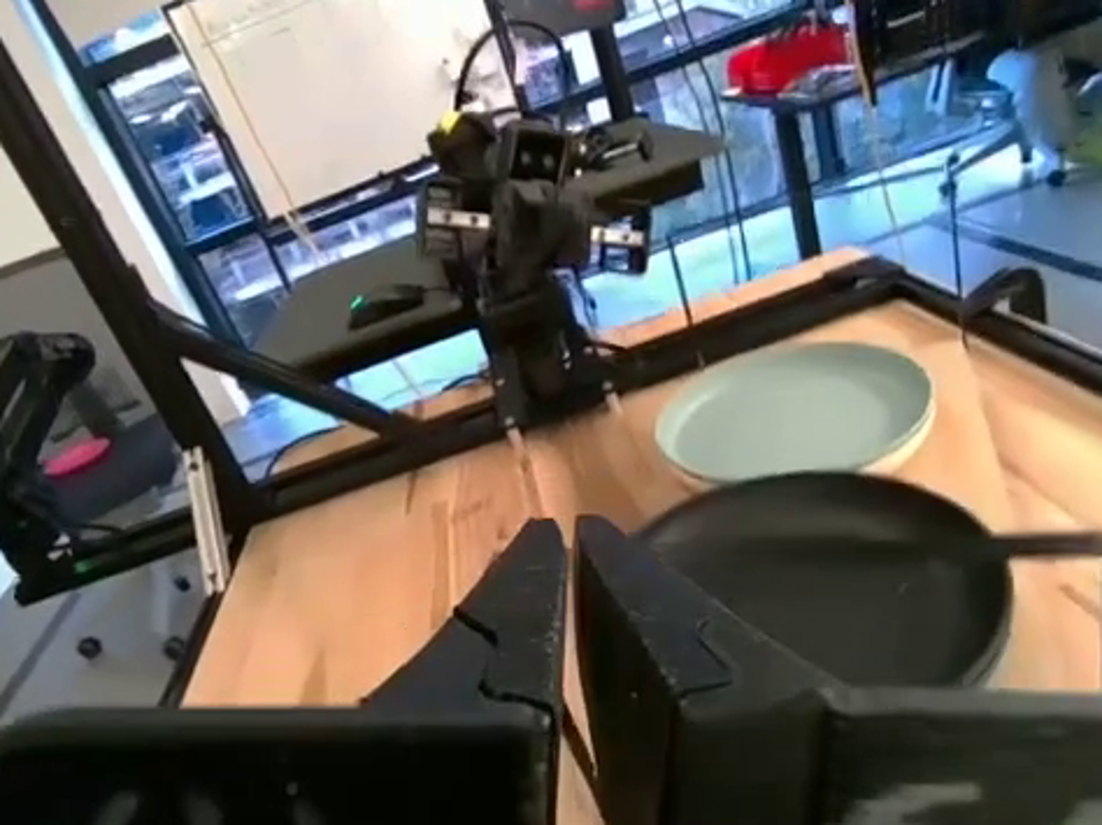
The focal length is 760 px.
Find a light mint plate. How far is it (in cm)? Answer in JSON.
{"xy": [807, 405], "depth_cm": 56.5}
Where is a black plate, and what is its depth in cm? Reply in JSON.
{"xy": [893, 623], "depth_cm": 35.6}
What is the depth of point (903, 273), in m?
0.780
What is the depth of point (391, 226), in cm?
349.1
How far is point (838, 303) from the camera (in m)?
0.782
